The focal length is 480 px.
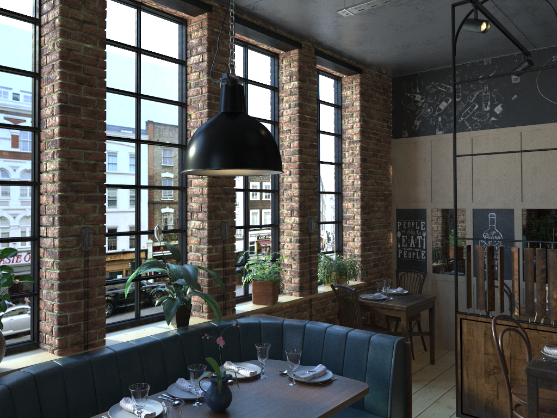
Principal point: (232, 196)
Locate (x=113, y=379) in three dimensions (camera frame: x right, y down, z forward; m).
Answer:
(-0.70, 1.08, 2.83)

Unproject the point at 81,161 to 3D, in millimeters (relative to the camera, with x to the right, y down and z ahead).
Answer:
(-927, -216, 2938)

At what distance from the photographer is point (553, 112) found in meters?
4.91

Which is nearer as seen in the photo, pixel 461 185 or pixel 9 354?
pixel 9 354

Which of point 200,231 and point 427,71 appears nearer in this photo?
point 200,231

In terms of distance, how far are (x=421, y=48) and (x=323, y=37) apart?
44.8 inches

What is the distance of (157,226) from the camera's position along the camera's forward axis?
343 centimetres

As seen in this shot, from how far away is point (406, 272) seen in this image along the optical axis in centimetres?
577

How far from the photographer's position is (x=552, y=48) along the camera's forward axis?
16.2ft

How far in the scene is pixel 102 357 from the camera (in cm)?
282

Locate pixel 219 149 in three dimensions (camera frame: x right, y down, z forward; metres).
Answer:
(-0.06, -0.22, 2.23)

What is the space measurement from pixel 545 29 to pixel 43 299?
16.0 ft

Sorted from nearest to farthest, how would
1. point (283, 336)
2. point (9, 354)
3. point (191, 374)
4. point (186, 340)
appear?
point (191, 374) < point (9, 354) < point (186, 340) < point (283, 336)

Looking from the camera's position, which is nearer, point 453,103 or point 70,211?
point 70,211

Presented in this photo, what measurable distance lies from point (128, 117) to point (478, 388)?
134 inches

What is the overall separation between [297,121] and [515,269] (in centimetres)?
222

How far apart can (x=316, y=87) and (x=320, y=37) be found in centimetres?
48

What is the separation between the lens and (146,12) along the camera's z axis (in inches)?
144

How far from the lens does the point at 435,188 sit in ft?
18.7

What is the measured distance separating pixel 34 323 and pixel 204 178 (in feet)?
5.16

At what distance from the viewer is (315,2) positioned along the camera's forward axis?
3.85m

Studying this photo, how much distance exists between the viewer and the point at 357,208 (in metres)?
5.53

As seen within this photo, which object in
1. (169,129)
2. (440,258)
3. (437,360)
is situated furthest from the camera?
(440,258)
